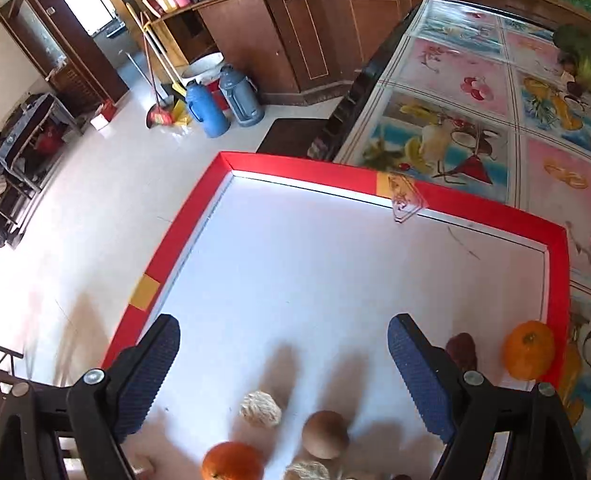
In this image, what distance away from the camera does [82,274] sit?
1337 millimetres

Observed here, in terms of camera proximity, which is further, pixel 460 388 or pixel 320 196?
pixel 320 196

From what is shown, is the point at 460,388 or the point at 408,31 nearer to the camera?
the point at 460,388

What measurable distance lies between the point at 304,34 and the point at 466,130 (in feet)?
4.00

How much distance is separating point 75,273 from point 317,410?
5.918 ft

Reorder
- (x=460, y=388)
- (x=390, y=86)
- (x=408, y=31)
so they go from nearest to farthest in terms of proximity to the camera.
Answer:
(x=460, y=388) → (x=390, y=86) → (x=408, y=31)

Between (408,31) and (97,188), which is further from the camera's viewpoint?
(97,188)

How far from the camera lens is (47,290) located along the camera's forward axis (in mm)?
1395

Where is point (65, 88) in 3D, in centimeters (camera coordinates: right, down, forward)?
(-287.0, -193.6, 241.7)

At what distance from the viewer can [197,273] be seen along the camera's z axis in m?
0.20

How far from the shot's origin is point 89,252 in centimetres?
140.4

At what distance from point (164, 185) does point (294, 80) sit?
0.89 meters

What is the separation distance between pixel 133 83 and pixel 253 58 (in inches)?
93.13

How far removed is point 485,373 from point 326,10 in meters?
1.39

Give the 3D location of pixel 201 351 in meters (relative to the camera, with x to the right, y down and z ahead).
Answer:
(-0.058, 0.071, 0.167)

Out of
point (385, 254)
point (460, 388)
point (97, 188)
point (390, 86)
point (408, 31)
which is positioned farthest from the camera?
point (97, 188)

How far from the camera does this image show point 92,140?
2201 millimetres

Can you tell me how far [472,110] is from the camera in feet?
0.72

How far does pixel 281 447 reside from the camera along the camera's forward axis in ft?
0.42

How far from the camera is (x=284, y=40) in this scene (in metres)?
1.10

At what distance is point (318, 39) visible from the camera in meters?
1.12

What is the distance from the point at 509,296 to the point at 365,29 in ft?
4.25

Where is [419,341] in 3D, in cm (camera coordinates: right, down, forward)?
(4.1, 3.3, 8.5)
